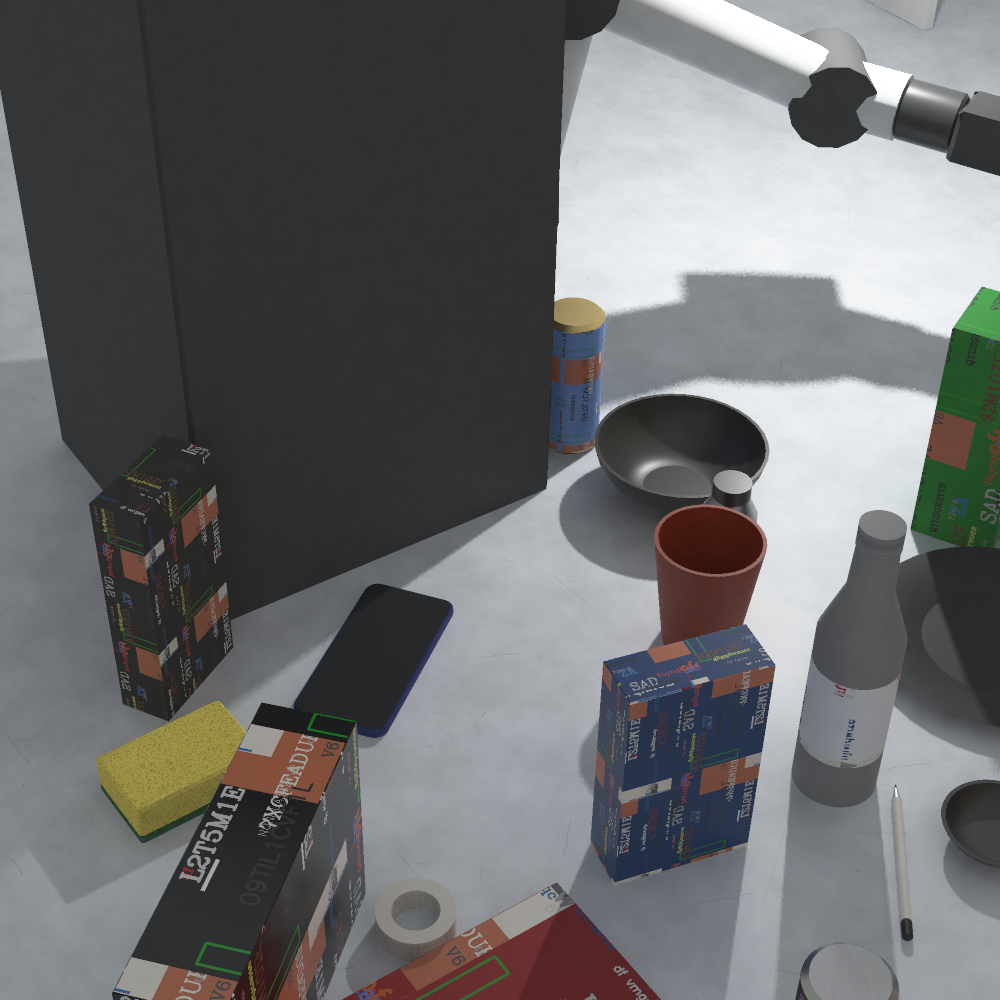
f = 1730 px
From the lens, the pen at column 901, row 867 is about 3.8 feet away.
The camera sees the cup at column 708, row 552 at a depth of 4.4 feet.
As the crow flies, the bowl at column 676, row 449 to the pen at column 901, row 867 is 1.6 feet.
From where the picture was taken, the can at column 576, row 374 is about 4.8 feet away.
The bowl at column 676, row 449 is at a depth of 5.0 feet.
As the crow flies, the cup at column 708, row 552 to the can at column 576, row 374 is 0.7 feet.
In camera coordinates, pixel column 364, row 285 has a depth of 4.1 feet.
